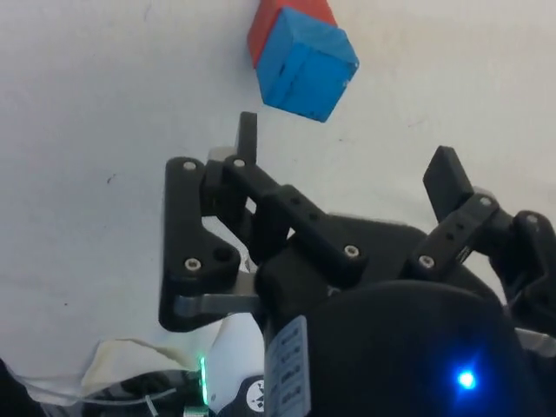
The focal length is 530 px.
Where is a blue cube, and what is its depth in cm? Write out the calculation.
Location: (307, 64)
Opposite edges: (288, 110), (325, 22)
Size in the image = sqrt((325 - 288)^2 + (110 - 22)^2) = 95 px
Real size: about 6.5 cm
Distance = focal length * real size / size in the image = 530 * 6.5 / 95 = 36.3 cm
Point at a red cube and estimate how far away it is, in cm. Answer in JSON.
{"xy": [259, 30], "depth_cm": 39.2}
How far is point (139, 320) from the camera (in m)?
0.675
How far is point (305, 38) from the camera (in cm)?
33.6
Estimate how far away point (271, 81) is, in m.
0.352
